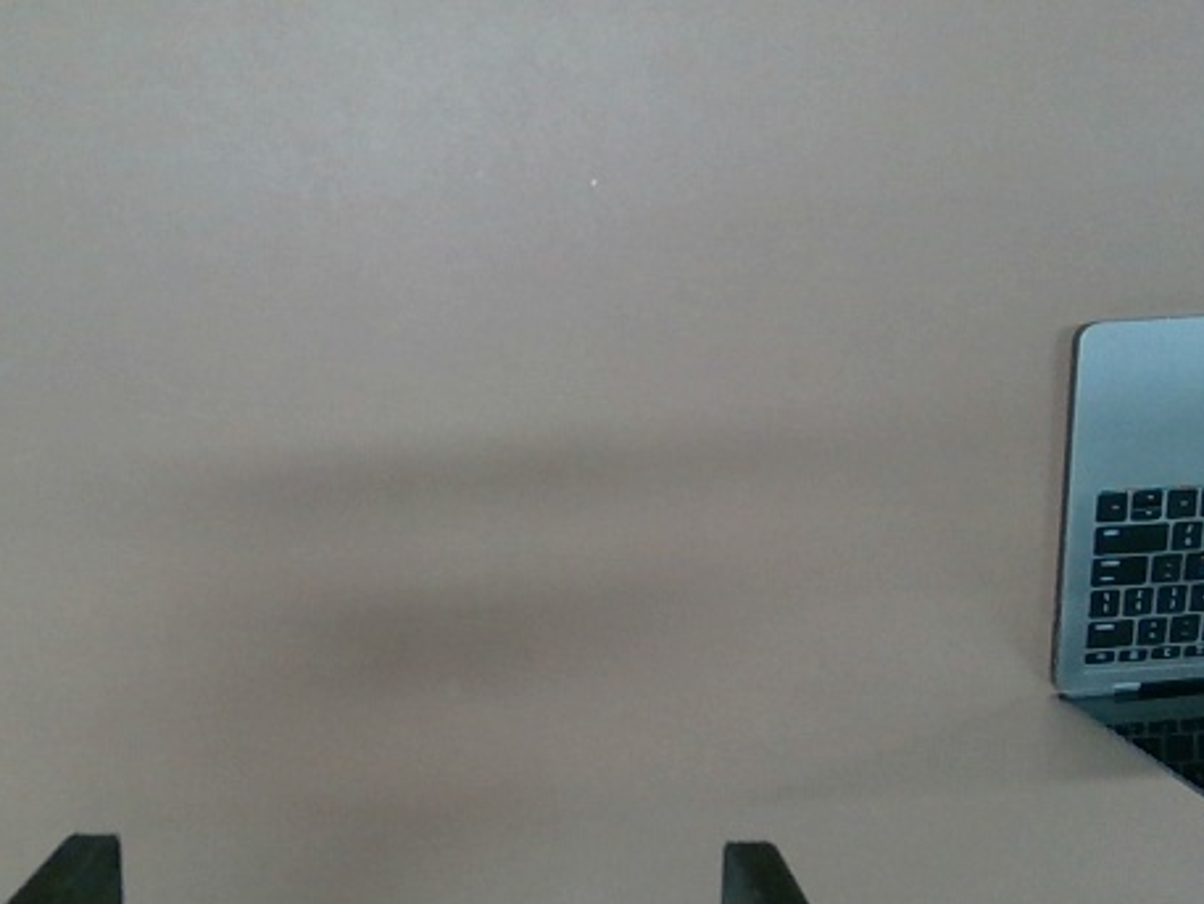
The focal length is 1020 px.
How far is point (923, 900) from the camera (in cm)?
60.2
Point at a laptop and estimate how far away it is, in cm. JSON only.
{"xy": [1194, 496], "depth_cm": 54.6}
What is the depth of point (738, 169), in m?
0.510
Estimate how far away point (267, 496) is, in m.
0.541
